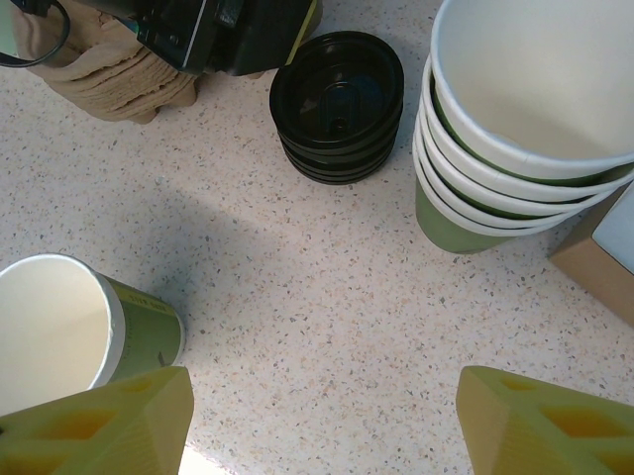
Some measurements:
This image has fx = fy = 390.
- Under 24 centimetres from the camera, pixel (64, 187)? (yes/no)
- no
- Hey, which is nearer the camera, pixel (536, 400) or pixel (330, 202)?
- Pixel (536, 400), I think.
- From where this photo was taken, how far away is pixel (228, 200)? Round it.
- Roughly 32 centimetres from the viewpoint.
